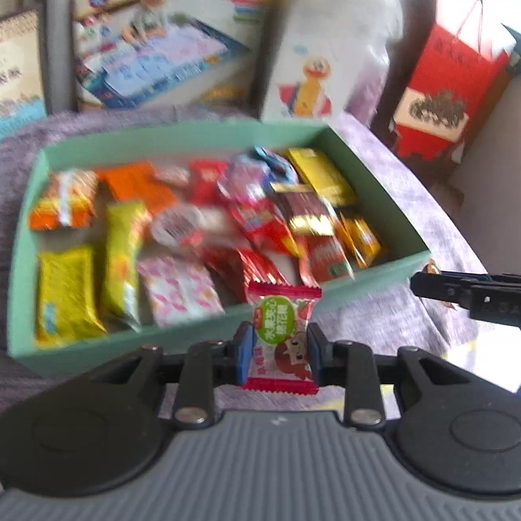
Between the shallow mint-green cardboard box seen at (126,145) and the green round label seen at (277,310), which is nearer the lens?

The green round label.

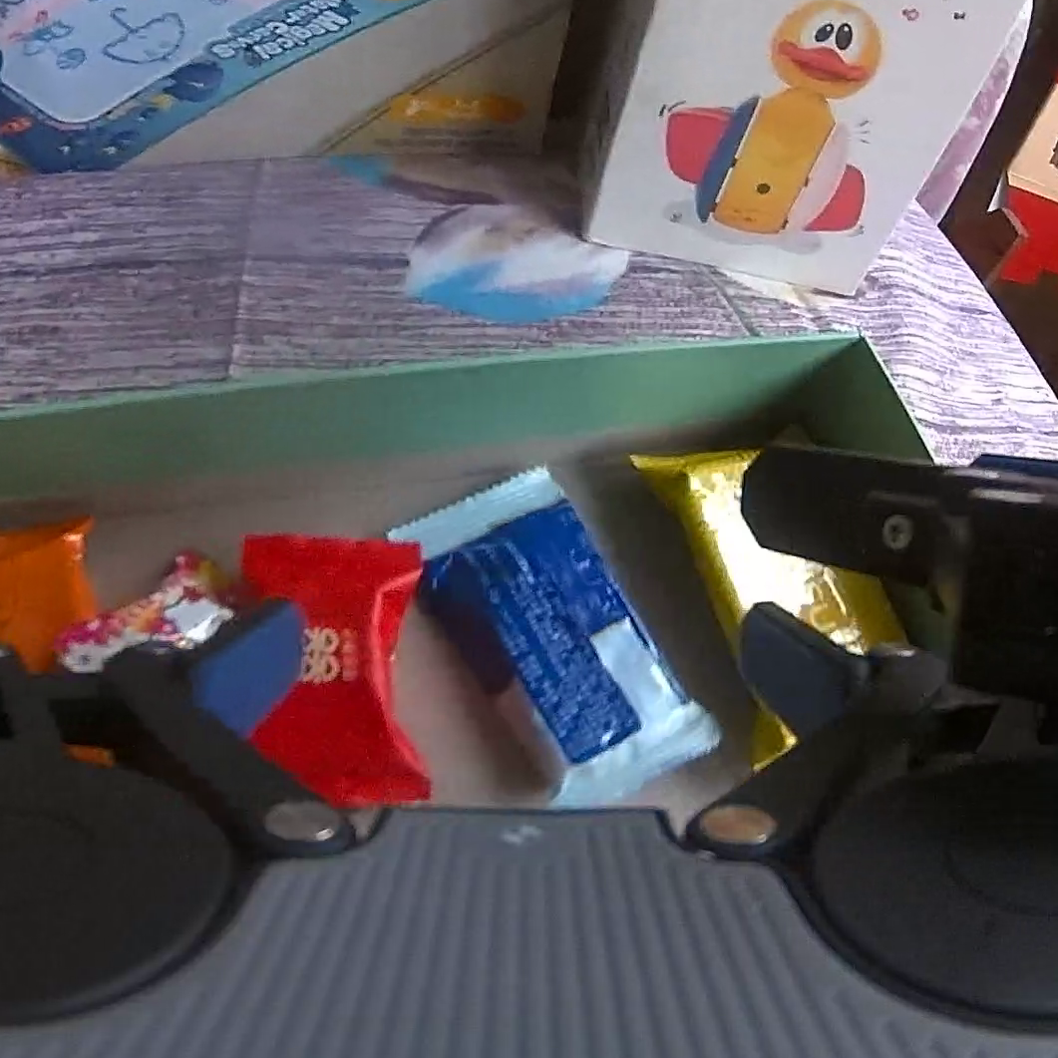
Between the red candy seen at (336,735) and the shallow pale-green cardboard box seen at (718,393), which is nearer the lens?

The red candy.

